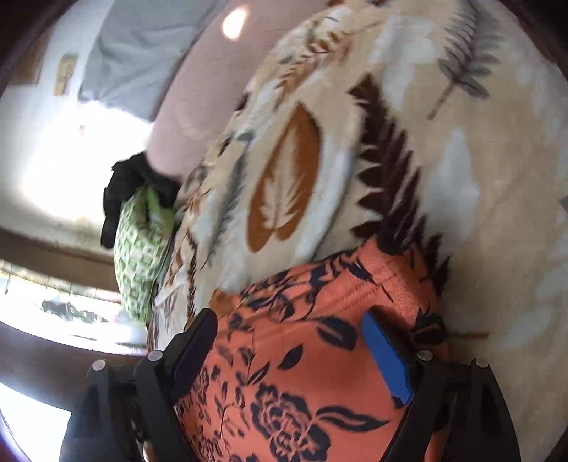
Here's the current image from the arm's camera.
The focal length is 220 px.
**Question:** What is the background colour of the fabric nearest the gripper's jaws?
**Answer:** The fabric is a reddish orange.

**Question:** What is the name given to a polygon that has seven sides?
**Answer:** A heptagon

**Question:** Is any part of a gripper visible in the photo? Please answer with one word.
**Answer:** Yes

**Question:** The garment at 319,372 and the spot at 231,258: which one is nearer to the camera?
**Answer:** In the comparison between the garment at 319,372 and the spot at 231,258, the closer to the camera is the garment at 319,372.

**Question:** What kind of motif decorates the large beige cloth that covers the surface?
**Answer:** Leaves and fern fronds

